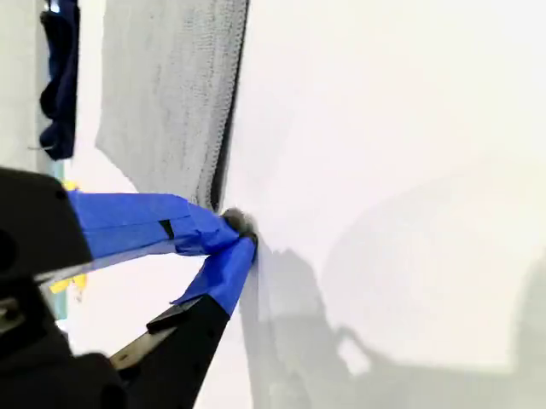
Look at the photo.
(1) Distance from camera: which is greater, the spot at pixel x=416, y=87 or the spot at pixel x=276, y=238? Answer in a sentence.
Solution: From the camera's viewpoint, the farther of the spot at pixel x=416, y=87 and the spot at pixel x=276, y=238 is the spot at pixel x=276, y=238.
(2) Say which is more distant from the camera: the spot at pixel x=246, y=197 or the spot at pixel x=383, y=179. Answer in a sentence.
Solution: Of the spot at pixel x=246, y=197 and the spot at pixel x=383, y=179, the one sitting further away is the spot at pixel x=246, y=197.
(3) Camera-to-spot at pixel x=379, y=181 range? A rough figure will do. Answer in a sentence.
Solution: Along the camera's viewing axis, the spot at pixel x=379, y=181 is 4 inches out.
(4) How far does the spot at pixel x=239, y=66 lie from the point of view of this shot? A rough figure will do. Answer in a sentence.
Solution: The scene depth at the spot at pixel x=239, y=66 is 6 inches.
